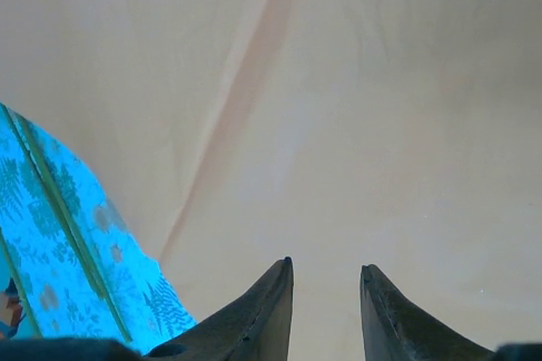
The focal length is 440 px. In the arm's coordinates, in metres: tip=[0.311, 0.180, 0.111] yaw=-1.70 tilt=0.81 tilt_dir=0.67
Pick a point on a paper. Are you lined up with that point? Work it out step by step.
Paper: at (451, 119)
Where the gripper would land, going straight down: (443, 203)
Offset right in the image ~ 0.000 m
Offset up in the image ~ 0.042 m
Image right, in the arm's axes = (cos(yaw), sin(yaw)) = (cos(-1.70), sin(-1.70)) = (-0.129, -0.992)
Image up, in the arm's axes = (-sin(yaw), cos(yaw)) = (0.992, -0.129)
Move = offset right * image right + offset up * image up = 0.000 * (-0.129, -0.992) + 0.042 * (0.992, -0.129) = (0.042, -0.005) m
Goal = tip + move = (0.311, 0.180) + (0.042, -0.005) = (0.353, 0.175) m
Distance to move = sqrt(0.042**2 + (-0.005)**2) = 0.042 m
Lined up (within 0.02 m)? 0.042 >= 0.02, so no
